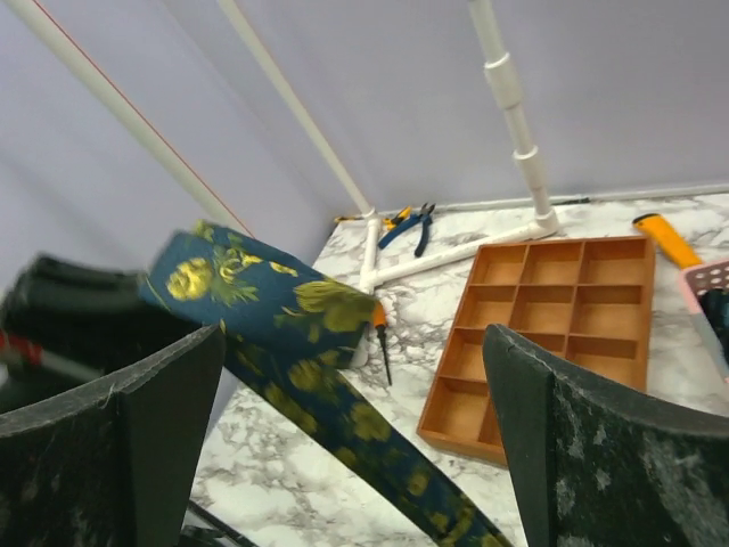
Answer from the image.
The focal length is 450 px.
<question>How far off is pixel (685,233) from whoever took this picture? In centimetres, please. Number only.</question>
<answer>65.0</answer>
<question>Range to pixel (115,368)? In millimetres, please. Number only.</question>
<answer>219</answer>
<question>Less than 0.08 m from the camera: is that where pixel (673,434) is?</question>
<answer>yes</answer>
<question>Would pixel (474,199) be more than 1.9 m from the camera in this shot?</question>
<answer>no</answer>
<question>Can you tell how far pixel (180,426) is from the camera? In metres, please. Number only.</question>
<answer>0.115</answer>
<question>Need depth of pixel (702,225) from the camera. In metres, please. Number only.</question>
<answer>0.645</answer>
